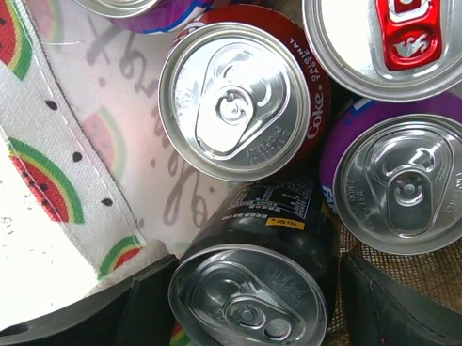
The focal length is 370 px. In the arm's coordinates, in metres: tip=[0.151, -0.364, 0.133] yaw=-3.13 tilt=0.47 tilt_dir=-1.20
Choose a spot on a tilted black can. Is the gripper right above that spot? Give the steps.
Tilted black can: at (252, 305)
Going straight down, the gripper lands at: (261, 261)
Error right in the image: about 0.004 m
Error up in the image: about 0.005 m (measured parallel to the ground, though from here the point appears below the landing spot)
Image right, in the arm's axes = (cos(yaw), sin(yaw)) = (cos(-3.13), sin(-3.13)) = (-1.000, -0.012)
Image up, in the arm's axes = (-sin(yaw), cos(yaw)) = (0.012, -1.000)
Move = error right * image right + error up * image up = 0.004 * (-1.000, -0.012) + 0.005 * (0.012, -1.000) = (-0.004, -0.005) m
Target = tip + move = (0.151, -0.364) + (-0.004, -0.005) = (0.147, -0.369) m
Length of the move = sqrt((-0.004)^2 + (-0.005)^2) = 0.006 m
Lined up (within 0.02 m)? 0.006 < 0.02, so yes
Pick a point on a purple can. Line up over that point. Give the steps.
Purple can: at (412, 182)
Going straight down, the gripper lands at: (261, 261)
Error right in the image: about 0.053 m
Error up in the image: about 0.036 m
Image right, in the arm's axes = (cos(yaw), sin(yaw)) = (cos(-3.13), sin(-3.13)) = (-1.000, -0.012)
Image up, in the arm's axes = (-sin(yaw), cos(yaw)) = (0.012, -1.000)
Move = error right * image right + error up * image up = 0.053 * (-1.000, -0.012) + 0.036 * (0.012, -1.000) = (-0.053, -0.037) m
Target = tip + move = (0.151, -0.364) + (-0.053, -0.037) = (0.098, -0.401) m
Length of the move = sqrt((-0.053)^2 + (-0.037)^2) = 0.065 m
Lined up to begin with (within 0.02 m)? 0.065 >= 0.02, so no
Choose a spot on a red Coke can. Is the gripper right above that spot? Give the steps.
Red Coke can: at (233, 98)
Going straight down, the gripper lands at: (261, 261)
Error right in the image: about -0.009 m
Error up in the image: about 0.063 m
Image right, in the arm's axes = (cos(yaw), sin(yaw)) = (cos(-3.13), sin(-3.13)) = (-1.000, -0.012)
Image up, in the arm's axes = (-sin(yaw), cos(yaw)) = (0.012, -1.000)
Move = error right * image right + error up * image up = -0.009 * (-1.000, -0.012) + 0.063 * (0.012, -1.000) = (0.010, -0.063) m
Target = tip + move = (0.151, -0.364) + (0.010, -0.063) = (0.161, -0.427) m
Length of the move = sqrt(0.010^2 + (-0.063)^2) = 0.064 m
Lined up (within 0.02 m)? 0.064 >= 0.02, so no
